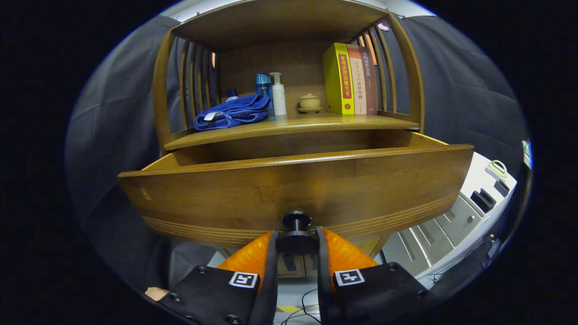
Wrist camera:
Compare the small lidded cup at (309, 103) with the wooden countertop at (293, 126): which one is closer to the camera? the wooden countertop
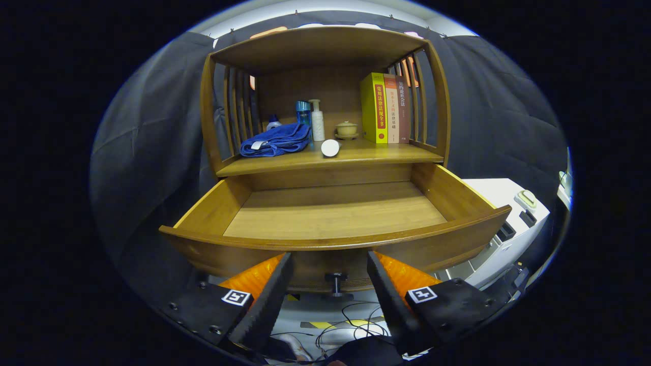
Compare point (395, 210) with the lidded cup at (346, 128): which one is closer to the camera? point (395, 210)
